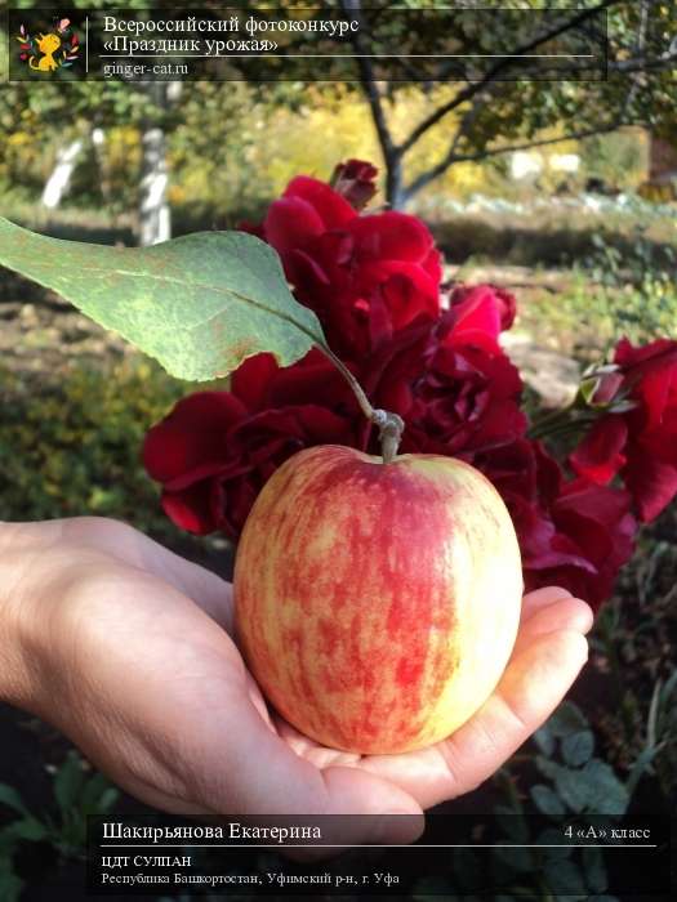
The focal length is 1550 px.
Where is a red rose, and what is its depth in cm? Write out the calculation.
Pixel: (244, 438)
Edge pixels: (161, 500), (339, 374)
Size in the image = √((339 − 161)² + (500 − 374)²) = 218 px
True size ≈ 5.9 cm
Depth = focal length × true size / size in the image = 1550 × 5.9 / 218 = 41.9 cm
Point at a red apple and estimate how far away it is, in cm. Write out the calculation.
Pixel: (377, 595)
Edge pixels: (369, 456), (382, 750)
Size in the image = √((382 − 369)² + (750 − 456)²) = 294 px
True size ≈ 7.4 cm
Depth = focal length × true size / size in the image = 1550 × 7.4 / 294 = 39.0 cm
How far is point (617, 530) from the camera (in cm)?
42.9
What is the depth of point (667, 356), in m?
0.41
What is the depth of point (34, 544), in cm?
47.5
